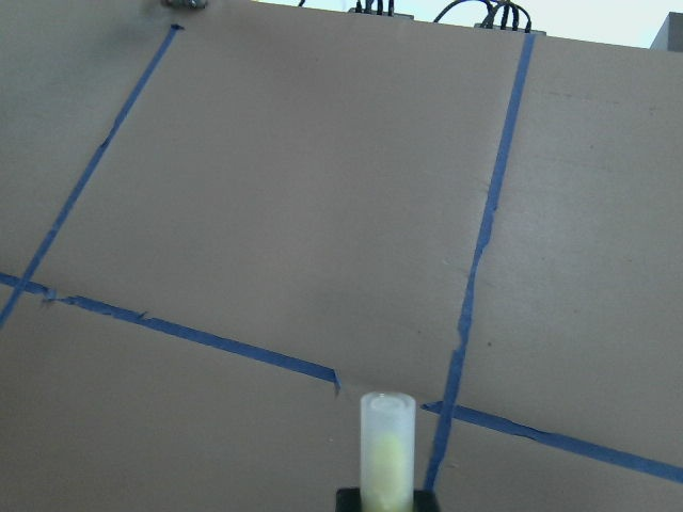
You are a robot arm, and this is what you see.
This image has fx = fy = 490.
[INFO] the spot at pixel (414, 34) distance from lens: 56.2cm
[INFO] the spot at pixel (243, 381) / the spot at pixel (168, 68) distance: 40.1cm
[INFO] farther target (the spot at pixel (168, 68), the spot at pixel (456, 392)): The spot at pixel (168, 68)
